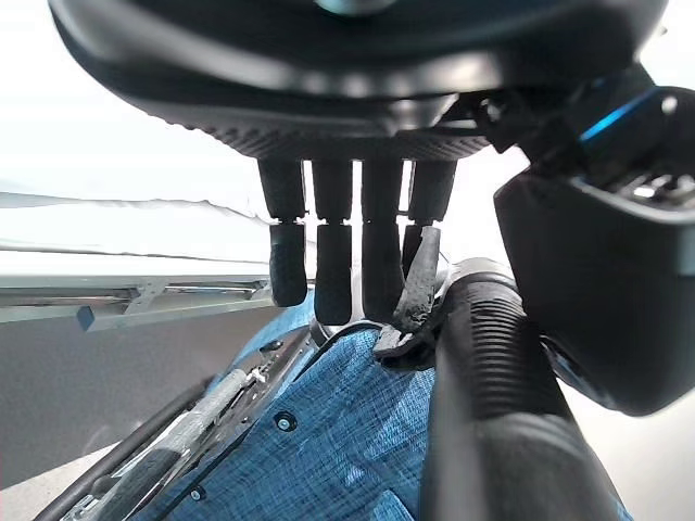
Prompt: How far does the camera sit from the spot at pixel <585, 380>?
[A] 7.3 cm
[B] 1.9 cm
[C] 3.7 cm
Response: A

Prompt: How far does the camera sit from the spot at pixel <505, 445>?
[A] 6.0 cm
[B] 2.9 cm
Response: A

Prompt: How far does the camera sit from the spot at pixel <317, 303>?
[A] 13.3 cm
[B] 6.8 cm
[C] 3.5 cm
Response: A

